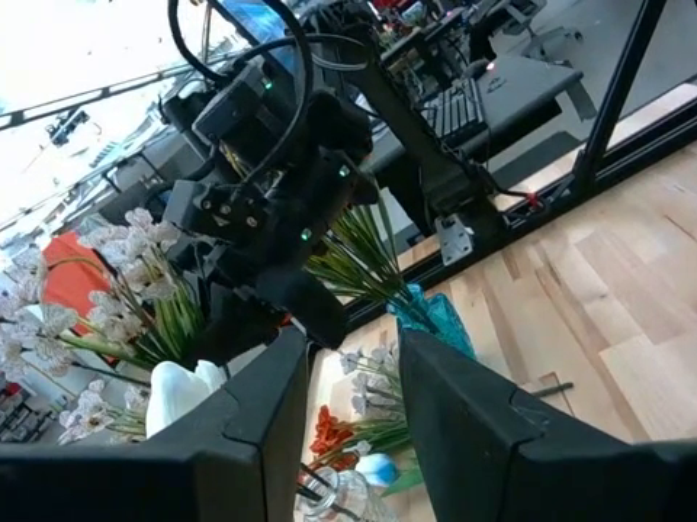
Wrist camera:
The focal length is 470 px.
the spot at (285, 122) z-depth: 338 millimetres
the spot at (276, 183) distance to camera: 352 millimetres
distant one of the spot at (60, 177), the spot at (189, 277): The spot at (60, 177)
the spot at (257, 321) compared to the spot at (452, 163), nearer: The spot at (257, 321)
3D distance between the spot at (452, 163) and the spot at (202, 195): 468 millimetres
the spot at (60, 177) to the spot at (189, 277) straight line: 5449 millimetres
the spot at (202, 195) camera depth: 293 millimetres
